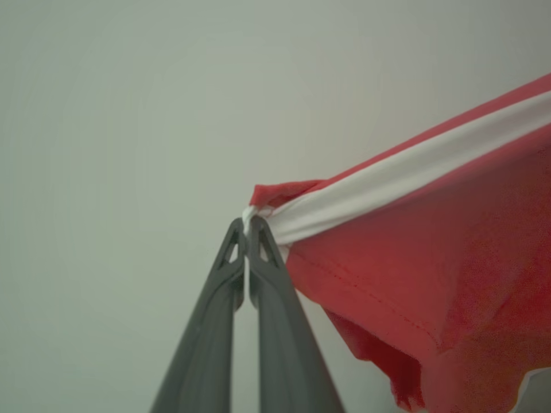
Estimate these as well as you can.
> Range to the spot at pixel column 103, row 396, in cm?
35.1
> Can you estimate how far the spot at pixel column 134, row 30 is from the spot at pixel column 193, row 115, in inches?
5.4
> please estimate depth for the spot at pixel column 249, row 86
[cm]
35.8
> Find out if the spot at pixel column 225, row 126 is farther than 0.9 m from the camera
No.
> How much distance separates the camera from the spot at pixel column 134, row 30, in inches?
13.8
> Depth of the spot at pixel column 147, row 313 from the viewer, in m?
0.386
